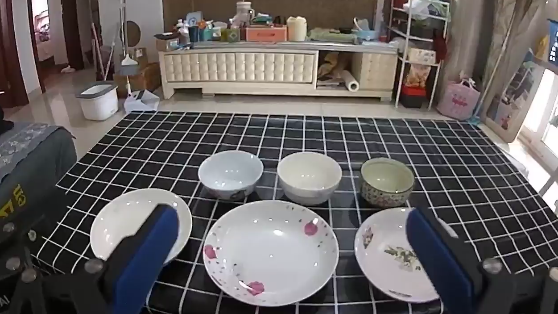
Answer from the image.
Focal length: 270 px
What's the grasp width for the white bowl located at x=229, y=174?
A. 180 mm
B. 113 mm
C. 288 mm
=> B
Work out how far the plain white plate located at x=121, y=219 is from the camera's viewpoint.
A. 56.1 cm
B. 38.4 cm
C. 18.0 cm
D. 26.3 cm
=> B
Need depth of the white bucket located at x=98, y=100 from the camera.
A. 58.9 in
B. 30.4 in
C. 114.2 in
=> A
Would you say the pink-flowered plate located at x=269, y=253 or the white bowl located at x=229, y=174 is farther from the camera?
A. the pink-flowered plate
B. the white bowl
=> B
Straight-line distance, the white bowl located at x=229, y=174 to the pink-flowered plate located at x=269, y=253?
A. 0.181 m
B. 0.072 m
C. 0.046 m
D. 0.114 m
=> A
